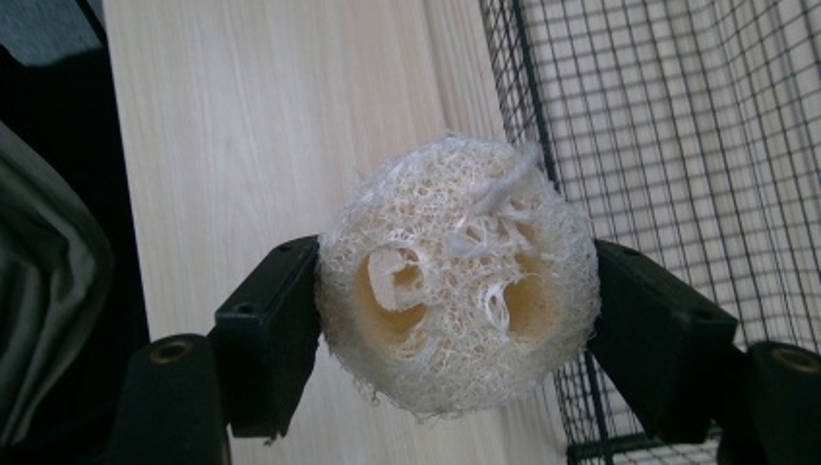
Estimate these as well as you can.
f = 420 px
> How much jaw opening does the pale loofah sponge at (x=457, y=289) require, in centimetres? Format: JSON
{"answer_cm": 5.6}
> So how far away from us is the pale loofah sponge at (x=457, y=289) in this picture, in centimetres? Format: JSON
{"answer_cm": 8.2}
